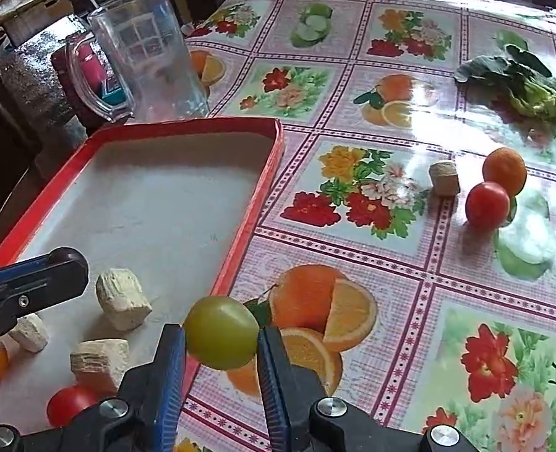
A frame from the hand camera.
The spot at <70, 112> has a depth from the camera of 70.2 centimeters.
The 3D distance between the spot at <154, 388> and the spot at <268, 168> comes to 19.6 centimeters.
The spot at <154, 388> is at a depth of 8.4 centimeters.
In this photo, of the spot at <151, 176> and the spot at <268, 168>, the more distant one is the spot at <151, 176>.
distance from the spot at <70, 112> to the spot at <342, 57> is roughly 59.6 centimeters
The range from the camera to the spot at <14, 388> is 19.8 centimeters.
Weighing the spot at <342, 57> against the spot at <453, 434> for camera distance, the nearer is the spot at <453, 434>.
